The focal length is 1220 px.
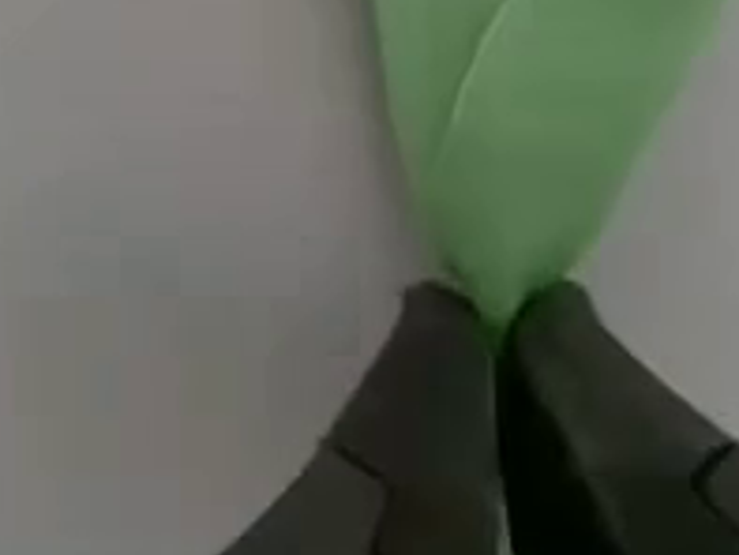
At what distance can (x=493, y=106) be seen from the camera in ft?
0.37

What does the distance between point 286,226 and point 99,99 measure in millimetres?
21

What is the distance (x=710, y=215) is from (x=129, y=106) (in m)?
0.06

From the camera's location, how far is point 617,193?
115 millimetres

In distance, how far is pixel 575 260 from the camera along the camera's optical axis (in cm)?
11.4

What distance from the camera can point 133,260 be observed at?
0.11 meters

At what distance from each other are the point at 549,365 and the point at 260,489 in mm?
40

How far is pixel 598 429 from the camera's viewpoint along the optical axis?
0.08m

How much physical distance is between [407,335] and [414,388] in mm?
11

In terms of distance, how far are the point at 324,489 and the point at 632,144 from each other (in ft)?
0.19

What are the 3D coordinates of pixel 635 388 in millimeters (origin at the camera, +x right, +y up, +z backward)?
(18, -7, -84)

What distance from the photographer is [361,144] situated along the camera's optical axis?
11.5 cm

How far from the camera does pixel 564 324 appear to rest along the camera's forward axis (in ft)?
0.31

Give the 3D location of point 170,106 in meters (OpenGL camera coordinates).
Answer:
(-0.019, 0.016, -0.114)

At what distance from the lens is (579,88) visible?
114 mm

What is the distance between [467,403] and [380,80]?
0.144 ft

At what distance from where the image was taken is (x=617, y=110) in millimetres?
114

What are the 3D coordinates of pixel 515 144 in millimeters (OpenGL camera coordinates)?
(14, 13, -113)
